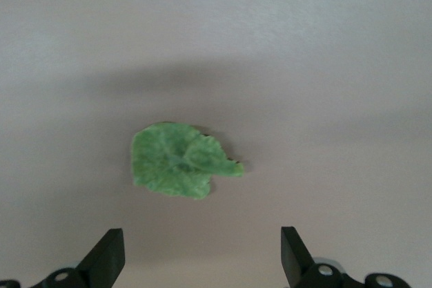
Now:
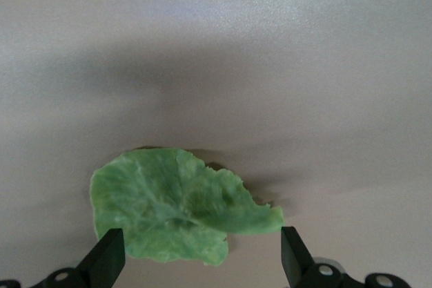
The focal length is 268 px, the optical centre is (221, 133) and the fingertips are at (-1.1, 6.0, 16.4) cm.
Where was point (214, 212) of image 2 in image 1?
[202, 160]
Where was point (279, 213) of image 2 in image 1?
[241, 167]
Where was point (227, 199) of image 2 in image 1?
[210, 154]
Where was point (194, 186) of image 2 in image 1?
[192, 145]
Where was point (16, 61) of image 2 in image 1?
[88, 73]
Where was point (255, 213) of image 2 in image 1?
[226, 164]
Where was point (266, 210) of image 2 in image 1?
[232, 164]
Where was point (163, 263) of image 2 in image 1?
[169, 197]
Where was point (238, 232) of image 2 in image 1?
[214, 173]
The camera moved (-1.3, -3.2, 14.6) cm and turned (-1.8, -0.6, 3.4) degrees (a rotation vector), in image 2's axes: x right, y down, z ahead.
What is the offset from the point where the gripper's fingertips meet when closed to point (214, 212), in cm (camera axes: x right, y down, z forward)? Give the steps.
In image 1: (202, 160)
Lens distortion: small
With the camera's turn undone = (202, 160) rotated by (1.8, 0.6, -3.4) degrees = (206, 153)
Disparity in y = 153 - 212 = -59 px
Pixels from centre = 153 - 133 = 20 px
Depth = (focal length · move down - pixels from centre · move ahead) / disparity = (268 · (-3.2) - 20 · 14.6) / (-59) = (-857.6 - 292) / (-59) = -1149.6 / (-59) = 19.5 cm
Right of the camera = (x - centre x) · depth / focal length = (214 - 221) · 19.5 / 268 = -0.5 cm
Down from the camera = (y - centre y) · depth / focal length = (212 - 133) · 19.5 / 268 = 5.7 cm
From the fingertips = (right, down, depth) - fingertips = (-0.5, 5.7, 19.5) - (-1.1, 6.0, 16.4) = (0.6, -0.3, 3.1) cm
Between the fingers? no
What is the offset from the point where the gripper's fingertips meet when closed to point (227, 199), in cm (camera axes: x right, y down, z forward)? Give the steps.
In image 1: (210, 154)
Lens distortion: small
With the camera's turn undone = (210, 154) rotated by (1.8, 0.6, -3.4) degrees = (214, 146)
Disparity in y = 146 - 199 = -53 px
Pixels from centre = 146 - 133 = 13 px
Depth = (focal length · move down - pixels from centre · move ahead) / disparity = (268 · (-3.2) - 13 · 14.6) / (-53) = (-857.6 - 189.8) / (-53) = -1047.4 / (-53) = 19.8 cm
Right of the camera = (x - centre x) · depth / focal length = (227 - 221) · 19.8 / 268 = 0.4 cm
Down from the camera = (y - centre y) · depth / focal length = (199 - 133) · 19.8 / 268 = 4.9 cm
From the fingertips = (right, down, depth) - fingertips = (0.4, 4.9, 19.8) - (-1.1, 6.0, 16.4) = (1.5, -1.1, 3.4) cm
Between the fingers? no
